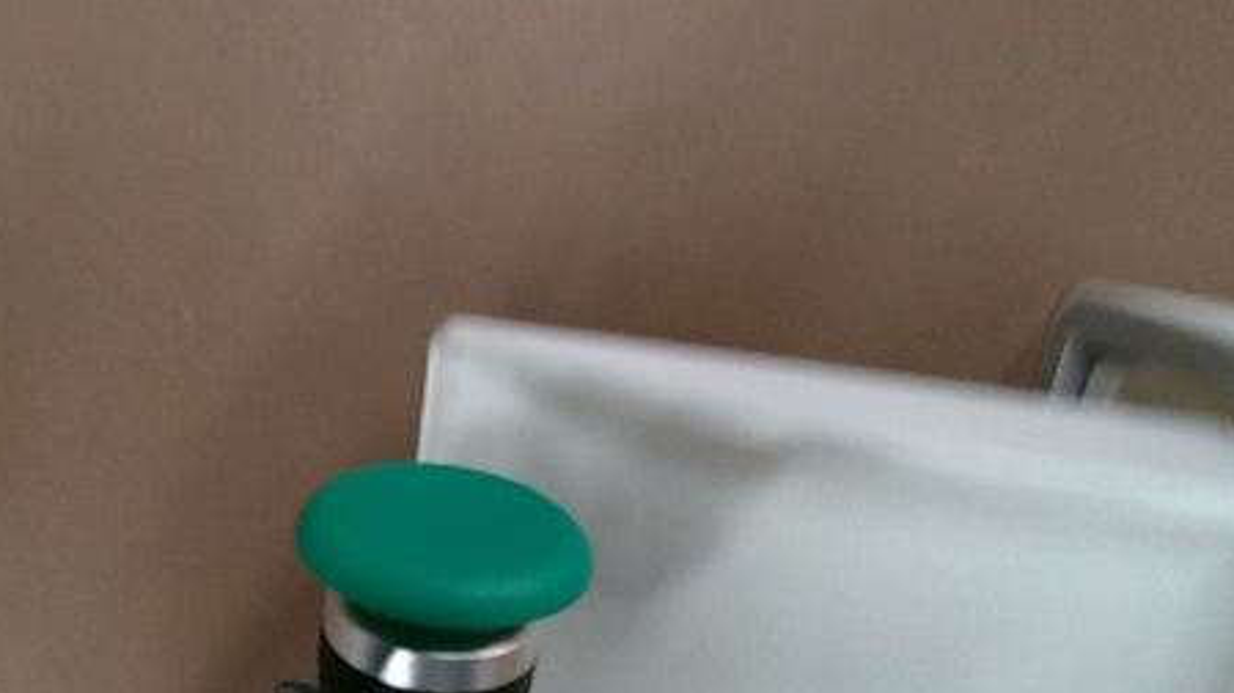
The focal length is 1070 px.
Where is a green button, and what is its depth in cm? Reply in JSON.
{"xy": [449, 554], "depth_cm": 13.2}
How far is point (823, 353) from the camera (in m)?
0.285
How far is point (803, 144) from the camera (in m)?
0.268
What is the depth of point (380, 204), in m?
0.276
